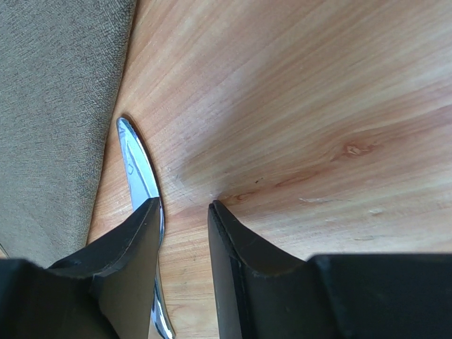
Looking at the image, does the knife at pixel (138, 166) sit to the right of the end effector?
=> no
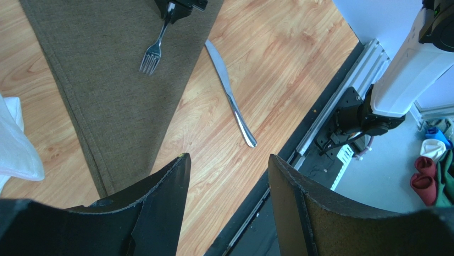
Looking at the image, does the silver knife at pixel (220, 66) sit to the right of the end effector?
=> no
